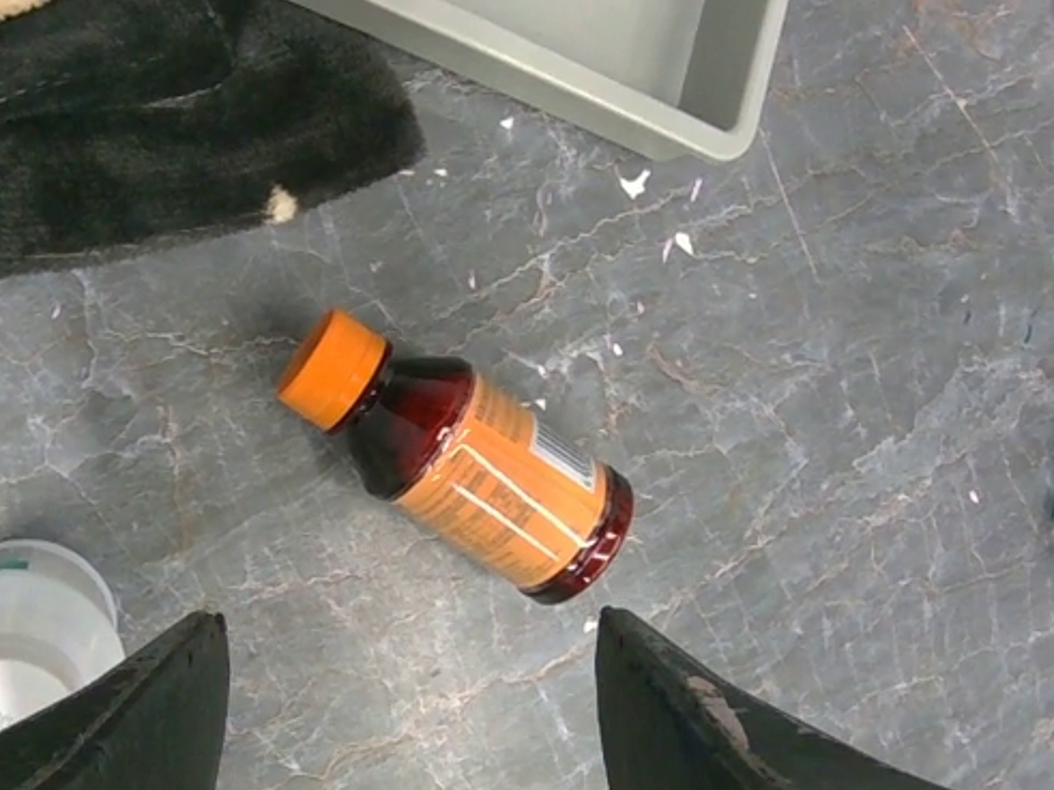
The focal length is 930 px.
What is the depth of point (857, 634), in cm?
34.2
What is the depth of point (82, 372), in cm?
24.7
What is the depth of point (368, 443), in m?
0.24
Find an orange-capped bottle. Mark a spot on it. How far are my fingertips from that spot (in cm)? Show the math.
Where the fingertips would meet: at (407, 630), depth ≈ 14.9 cm
Orange-capped bottle: at (471, 456), depth ≈ 23.8 cm
Forward = object depth − fingertip depth = 23.8 − 14.9 = 8.9 cm
Right of the fingertips ≈ 1.5 cm
Down from the fingertips ≈ -3.3 cm
Total distance = √(forward² + right² + down²) = √(8.9² + 1.5² + (-3.3)²) = 9.6 cm
